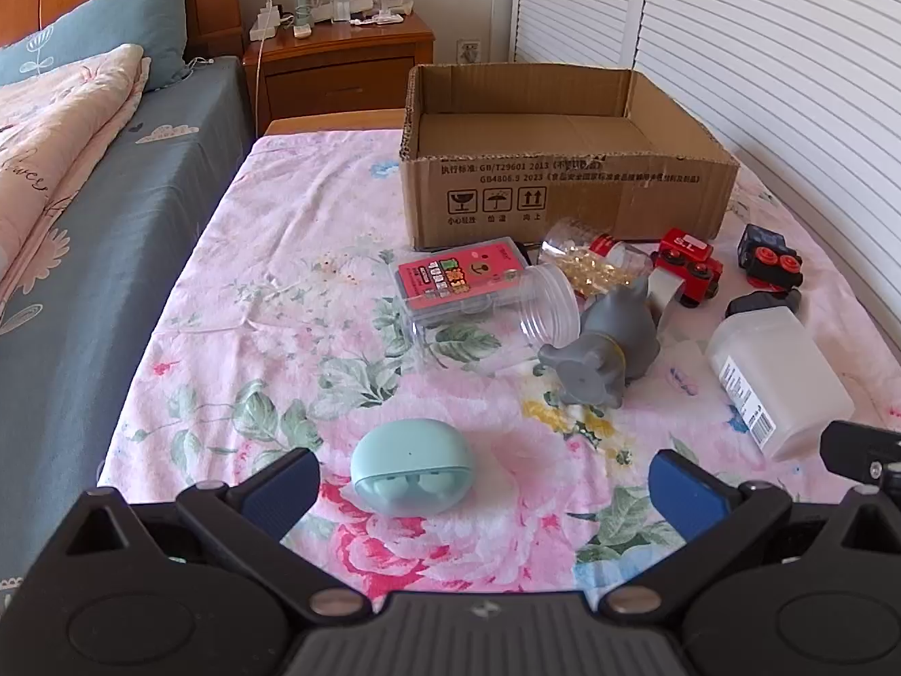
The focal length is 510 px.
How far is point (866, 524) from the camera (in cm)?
7.1
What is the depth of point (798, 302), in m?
0.339
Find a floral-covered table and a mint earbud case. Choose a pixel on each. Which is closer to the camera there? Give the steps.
Floral-covered table: pixel (274, 353), depth ~ 30.0 cm
Mint earbud case: pixel (411, 465), depth ~ 22.5 cm
Comparison: 22.5 < 30.0
Closer to the camera: mint earbud case
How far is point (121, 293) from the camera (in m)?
0.459
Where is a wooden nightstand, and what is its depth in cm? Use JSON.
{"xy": [342, 54], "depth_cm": 105.7}
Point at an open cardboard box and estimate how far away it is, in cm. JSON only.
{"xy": [559, 197], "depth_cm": 34.5}
